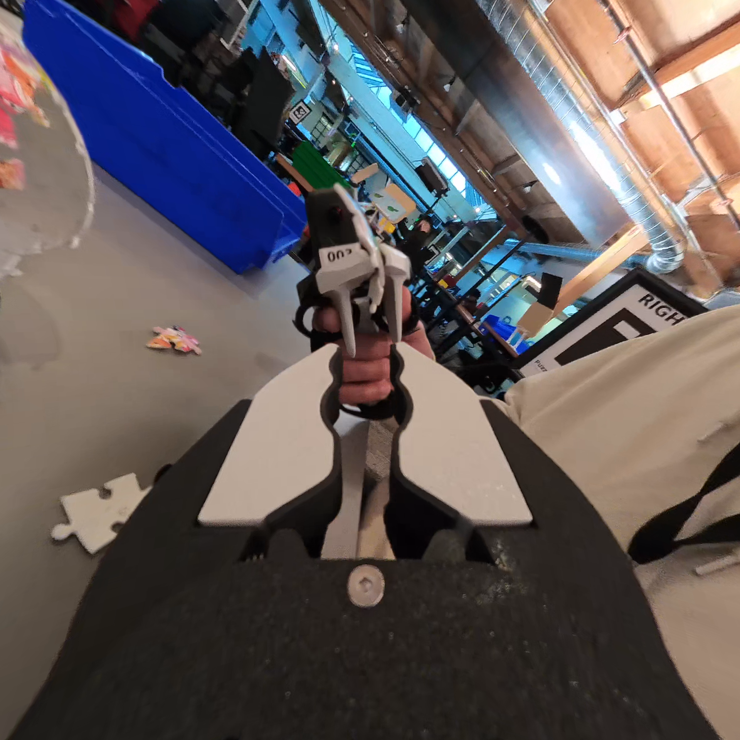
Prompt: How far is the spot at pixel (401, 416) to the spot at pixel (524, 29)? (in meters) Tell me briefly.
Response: It's about 4.090 m.

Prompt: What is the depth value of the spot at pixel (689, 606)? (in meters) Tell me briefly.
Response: About 0.169 m.

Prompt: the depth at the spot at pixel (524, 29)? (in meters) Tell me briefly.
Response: About 2.647 m.

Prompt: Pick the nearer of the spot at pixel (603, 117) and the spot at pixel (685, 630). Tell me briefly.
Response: The closer one is the spot at pixel (685, 630).

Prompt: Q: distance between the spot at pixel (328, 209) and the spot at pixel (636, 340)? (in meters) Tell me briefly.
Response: 0.358 m or so.

